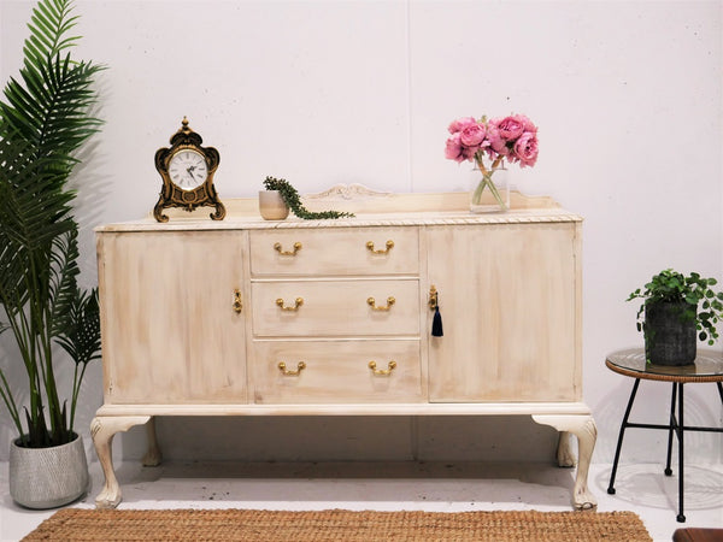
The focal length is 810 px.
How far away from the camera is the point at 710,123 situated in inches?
119

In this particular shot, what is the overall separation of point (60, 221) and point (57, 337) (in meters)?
0.54

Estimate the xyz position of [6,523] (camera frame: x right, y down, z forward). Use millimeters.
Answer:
(-1224, 871, 2777)

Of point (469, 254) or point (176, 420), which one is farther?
point (176, 420)

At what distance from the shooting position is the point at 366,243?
268 cm

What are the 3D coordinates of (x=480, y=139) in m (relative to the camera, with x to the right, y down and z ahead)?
(0.41, -0.46, 2.79)

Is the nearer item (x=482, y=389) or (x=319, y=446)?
(x=482, y=389)

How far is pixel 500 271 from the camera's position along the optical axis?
2.65 meters

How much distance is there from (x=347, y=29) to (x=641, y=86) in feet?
3.71

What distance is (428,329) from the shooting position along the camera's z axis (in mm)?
2693

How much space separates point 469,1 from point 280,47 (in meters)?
0.74

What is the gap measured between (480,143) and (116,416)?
5.19 ft

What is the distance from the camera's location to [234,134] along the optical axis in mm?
3168

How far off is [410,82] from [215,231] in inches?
38.4

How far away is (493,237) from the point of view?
2.65 meters

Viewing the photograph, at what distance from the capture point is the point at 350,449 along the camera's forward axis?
326 cm

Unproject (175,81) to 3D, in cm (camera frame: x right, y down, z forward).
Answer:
(-73, -75, 317)

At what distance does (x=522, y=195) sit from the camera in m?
3.05

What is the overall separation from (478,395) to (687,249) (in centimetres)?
106

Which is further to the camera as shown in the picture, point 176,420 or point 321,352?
point 176,420

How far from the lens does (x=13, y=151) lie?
2.62 m
